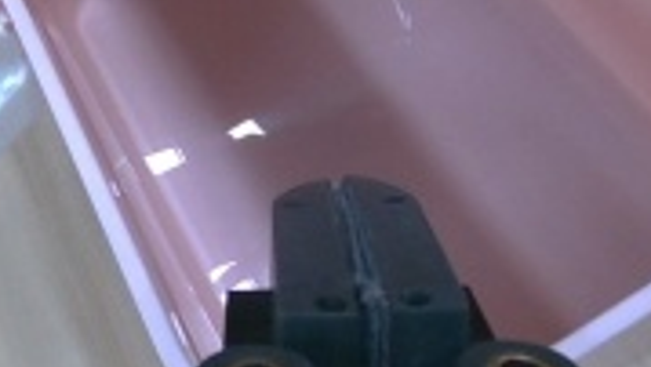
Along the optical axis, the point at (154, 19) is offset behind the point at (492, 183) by 4 centimeters.
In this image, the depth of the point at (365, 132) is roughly 25 centimeters.
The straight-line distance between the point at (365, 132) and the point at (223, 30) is 6 centimeters.
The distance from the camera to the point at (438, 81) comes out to 26 centimeters.
